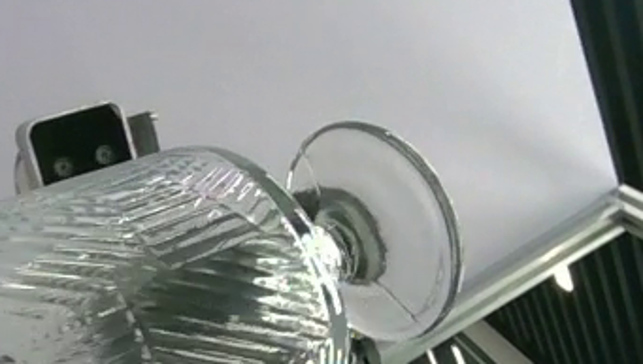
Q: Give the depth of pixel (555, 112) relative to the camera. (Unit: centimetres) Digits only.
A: 86.1
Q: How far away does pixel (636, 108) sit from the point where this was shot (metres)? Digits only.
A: 3.089
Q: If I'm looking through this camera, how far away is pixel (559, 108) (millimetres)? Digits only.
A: 863
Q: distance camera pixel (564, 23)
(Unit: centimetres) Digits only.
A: 82.9
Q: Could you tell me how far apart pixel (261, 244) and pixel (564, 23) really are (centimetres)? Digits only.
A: 74.2
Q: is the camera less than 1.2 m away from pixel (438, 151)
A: Yes
